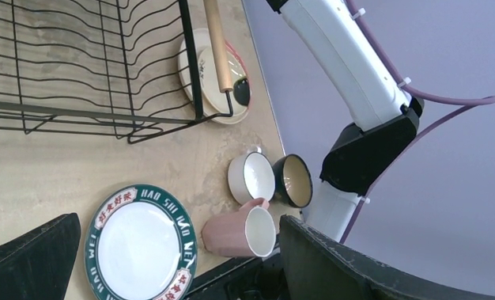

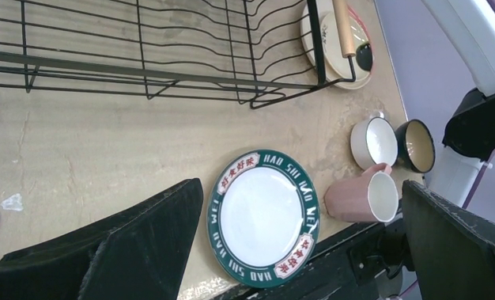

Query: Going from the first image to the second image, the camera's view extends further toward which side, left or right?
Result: left
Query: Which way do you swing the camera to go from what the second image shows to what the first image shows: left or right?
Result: right
